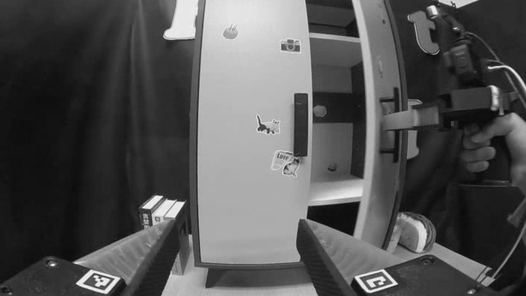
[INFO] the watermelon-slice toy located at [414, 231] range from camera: 69.4cm
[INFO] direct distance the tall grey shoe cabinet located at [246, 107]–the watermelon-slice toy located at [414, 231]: 76.8cm
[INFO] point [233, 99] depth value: 49.2cm
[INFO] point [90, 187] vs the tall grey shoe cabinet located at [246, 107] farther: point [90, 187]
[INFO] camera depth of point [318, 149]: 84.6cm
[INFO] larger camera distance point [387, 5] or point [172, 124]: point [172, 124]
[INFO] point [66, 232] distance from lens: 49.7cm
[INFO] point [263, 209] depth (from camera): 53.8cm
